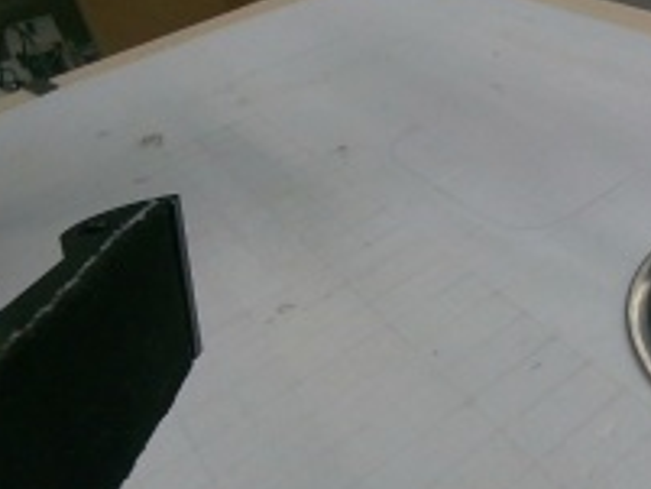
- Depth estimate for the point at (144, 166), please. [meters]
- approx. 0.507 meters
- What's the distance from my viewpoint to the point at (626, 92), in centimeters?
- approx. 42.9 centimeters
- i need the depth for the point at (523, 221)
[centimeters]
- approx. 35.5 centimeters
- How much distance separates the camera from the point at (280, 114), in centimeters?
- approx. 52.1 centimeters
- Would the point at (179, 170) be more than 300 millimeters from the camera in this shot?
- yes
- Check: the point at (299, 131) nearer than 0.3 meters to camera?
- no
